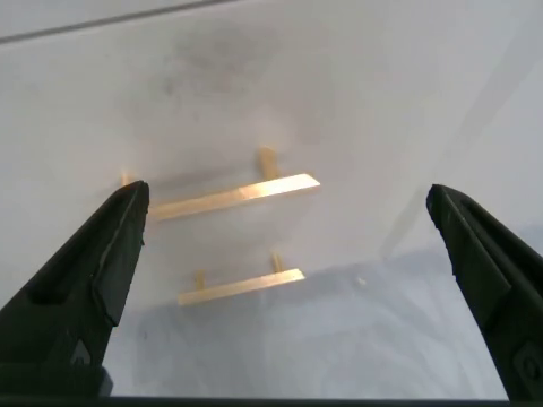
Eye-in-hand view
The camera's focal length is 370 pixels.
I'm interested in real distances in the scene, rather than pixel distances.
The straight-line distance between the spot at pixel 227,308 and the spot at pixel 102,317 is 61cm.
Of the spot at pixel 327,371 and the spot at pixel 415,117, the lower depth value goes to the spot at pixel 415,117.
The distance from the camera to the spot at pixel 172,259 is 48cm.
Measured from the camera, the spot at pixel 227,308 is 68cm away.
